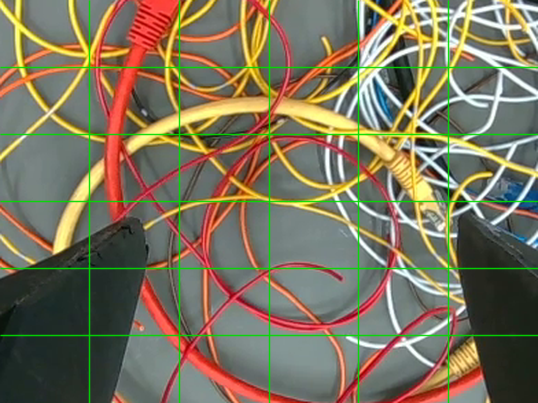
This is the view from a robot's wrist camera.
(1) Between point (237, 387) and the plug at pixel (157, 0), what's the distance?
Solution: 166mm
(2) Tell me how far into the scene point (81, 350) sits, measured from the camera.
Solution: 112mm
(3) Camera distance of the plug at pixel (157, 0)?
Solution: 197mm
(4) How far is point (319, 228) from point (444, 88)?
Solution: 84mm
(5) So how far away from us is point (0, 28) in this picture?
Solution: 208mm
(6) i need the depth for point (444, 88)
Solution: 234mm
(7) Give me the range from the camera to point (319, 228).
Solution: 244mm
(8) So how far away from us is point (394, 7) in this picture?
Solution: 215mm
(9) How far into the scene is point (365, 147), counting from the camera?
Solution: 238mm
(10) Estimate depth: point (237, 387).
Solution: 244mm
